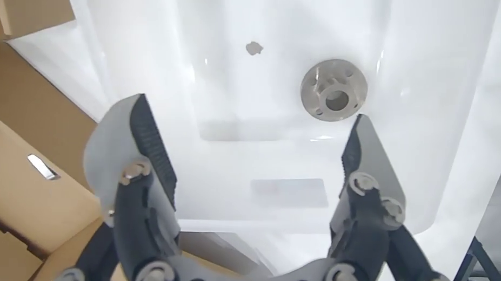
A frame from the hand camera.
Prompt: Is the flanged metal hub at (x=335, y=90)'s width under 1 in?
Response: Nope.

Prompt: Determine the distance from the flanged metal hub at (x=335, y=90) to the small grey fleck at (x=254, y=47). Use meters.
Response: Around 0.075 m, point to point.

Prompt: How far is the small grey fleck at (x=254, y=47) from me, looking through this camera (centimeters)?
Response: Estimated at 21.4 cm.

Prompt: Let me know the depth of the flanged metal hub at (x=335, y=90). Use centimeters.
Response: Approximately 20.8 cm.

